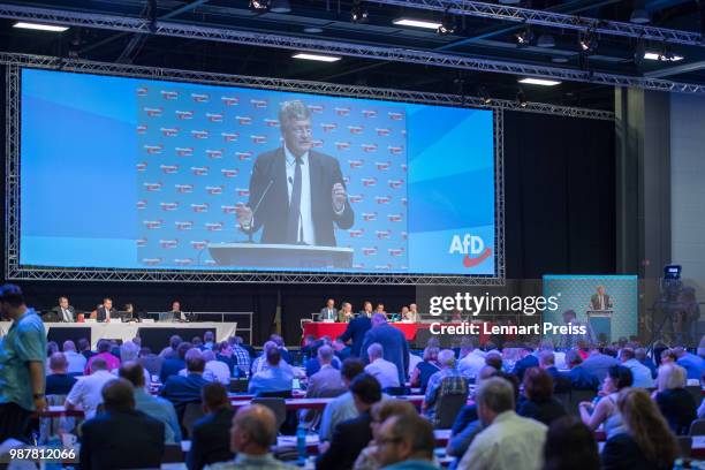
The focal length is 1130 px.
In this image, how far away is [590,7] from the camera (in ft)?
57.5

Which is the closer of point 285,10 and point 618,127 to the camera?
point 285,10

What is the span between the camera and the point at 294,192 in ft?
69.7

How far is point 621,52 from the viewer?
21422 mm

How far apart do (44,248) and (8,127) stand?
6.91 feet

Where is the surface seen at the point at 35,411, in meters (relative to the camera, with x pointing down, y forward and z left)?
(1.04, 6.70, 1.87)

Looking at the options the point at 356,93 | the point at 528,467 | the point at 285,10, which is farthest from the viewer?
the point at 356,93

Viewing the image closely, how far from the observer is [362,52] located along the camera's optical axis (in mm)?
19047

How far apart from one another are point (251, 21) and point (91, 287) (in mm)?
5868

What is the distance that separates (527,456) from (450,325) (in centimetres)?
1406

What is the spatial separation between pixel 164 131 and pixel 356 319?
8369 millimetres

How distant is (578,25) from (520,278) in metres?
8.43

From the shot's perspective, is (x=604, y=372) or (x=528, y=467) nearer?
(x=528, y=467)

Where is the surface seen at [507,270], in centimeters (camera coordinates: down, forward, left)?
(77, 2500, -342)

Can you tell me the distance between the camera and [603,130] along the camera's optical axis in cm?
2639

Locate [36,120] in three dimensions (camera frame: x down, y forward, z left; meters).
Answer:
(-1.93, 19.09, 5.33)

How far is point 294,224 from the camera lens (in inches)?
832

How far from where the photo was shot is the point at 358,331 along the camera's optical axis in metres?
13.1

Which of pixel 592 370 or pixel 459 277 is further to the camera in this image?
pixel 459 277

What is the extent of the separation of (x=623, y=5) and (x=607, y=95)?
767 cm

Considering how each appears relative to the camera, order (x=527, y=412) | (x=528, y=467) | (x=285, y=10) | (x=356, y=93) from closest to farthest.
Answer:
1. (x=528, y=467)
2. (x=527, y=412)
3. (x=285, y=10)
4. (x=356, y=93)

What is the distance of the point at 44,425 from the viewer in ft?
28.6

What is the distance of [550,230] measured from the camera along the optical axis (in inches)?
1009
